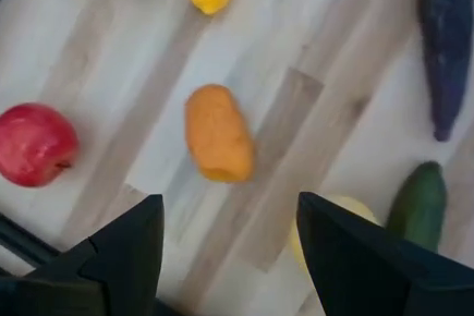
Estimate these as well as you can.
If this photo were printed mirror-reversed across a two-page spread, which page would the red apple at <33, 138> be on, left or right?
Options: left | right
right

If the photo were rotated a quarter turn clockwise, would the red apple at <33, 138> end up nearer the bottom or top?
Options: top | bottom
top

